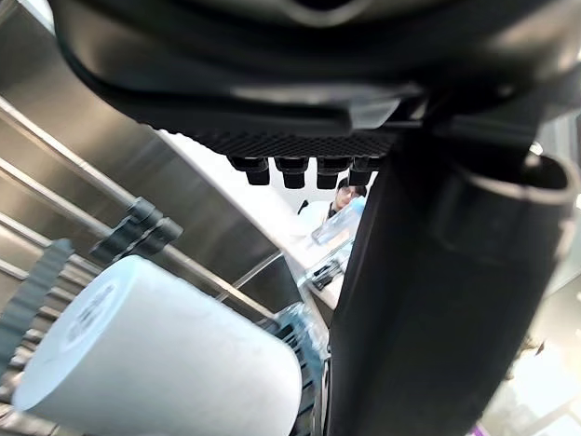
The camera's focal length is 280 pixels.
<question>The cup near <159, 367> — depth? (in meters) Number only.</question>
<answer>0.125</answer>
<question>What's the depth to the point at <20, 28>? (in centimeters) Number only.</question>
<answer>23.2</answer>
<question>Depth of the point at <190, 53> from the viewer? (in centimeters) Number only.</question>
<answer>4.3</answer>
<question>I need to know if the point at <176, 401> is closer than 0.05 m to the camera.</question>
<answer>No</answer>
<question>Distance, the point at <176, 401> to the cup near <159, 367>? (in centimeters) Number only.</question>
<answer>1.7</answer>
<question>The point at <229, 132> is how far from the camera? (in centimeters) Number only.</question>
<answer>6.3</answer>
